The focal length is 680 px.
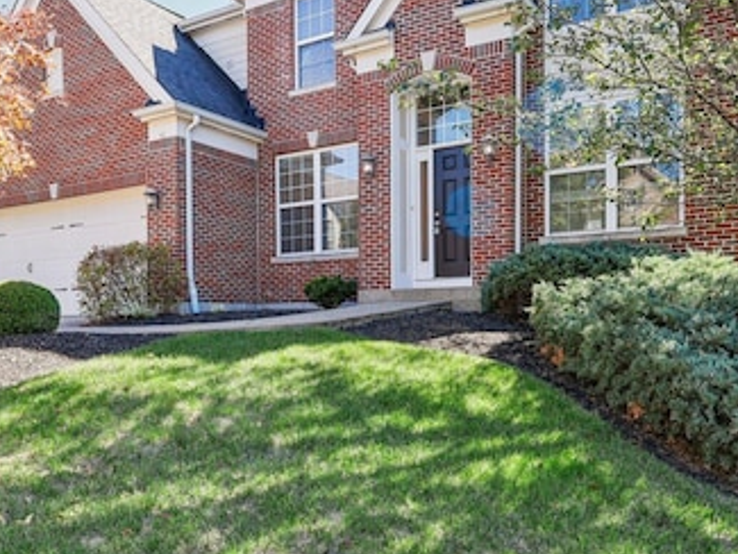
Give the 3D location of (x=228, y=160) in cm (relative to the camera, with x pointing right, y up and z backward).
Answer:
(-287, 235, -1418)

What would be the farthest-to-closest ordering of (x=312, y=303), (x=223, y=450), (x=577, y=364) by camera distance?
(x=312, y=303) → (x=577, y=364) → (x=223, y=450)

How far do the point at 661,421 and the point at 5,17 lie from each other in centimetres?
862

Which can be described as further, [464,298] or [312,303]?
[312,303]

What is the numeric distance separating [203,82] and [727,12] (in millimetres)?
11088

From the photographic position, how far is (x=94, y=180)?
14.2 meters

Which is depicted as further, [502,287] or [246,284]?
[246,284]

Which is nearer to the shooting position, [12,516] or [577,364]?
[12,516]

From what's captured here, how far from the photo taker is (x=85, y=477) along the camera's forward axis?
13.5 ft

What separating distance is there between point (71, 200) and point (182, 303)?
4.15 metres

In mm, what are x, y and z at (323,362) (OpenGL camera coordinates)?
(-408, -777, -6097)

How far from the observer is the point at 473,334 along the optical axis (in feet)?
24.1

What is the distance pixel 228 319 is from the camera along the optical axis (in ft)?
35.5

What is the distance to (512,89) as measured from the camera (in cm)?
1029

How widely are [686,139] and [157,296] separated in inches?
345

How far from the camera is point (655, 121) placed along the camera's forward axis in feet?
20.6

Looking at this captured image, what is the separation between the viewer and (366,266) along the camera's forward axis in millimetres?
11481

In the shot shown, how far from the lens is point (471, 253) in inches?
423

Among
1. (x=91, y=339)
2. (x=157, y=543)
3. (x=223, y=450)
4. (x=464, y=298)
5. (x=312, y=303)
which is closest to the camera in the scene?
(x=157, y=543)

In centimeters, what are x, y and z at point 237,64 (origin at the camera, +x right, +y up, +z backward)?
(-301, 481, -1603)

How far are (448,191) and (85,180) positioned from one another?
7.77 meters

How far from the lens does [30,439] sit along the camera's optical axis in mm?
4630

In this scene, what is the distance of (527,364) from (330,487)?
9.95 feet
